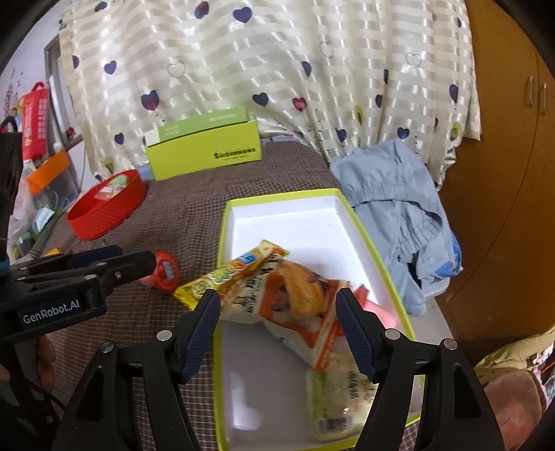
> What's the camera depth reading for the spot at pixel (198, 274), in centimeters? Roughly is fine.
The z-distance from the camera to the spot at pixel (198, 274) is 24 centimeters.
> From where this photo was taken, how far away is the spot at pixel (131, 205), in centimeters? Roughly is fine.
The camera sees the spot at pixel (131, 205) at a depth of 36 centimeters.
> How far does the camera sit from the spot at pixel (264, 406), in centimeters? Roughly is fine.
The camera sees the spot at pixel (264, 406) at a depth of 13 centimeters.
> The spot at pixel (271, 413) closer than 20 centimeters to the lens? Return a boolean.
True
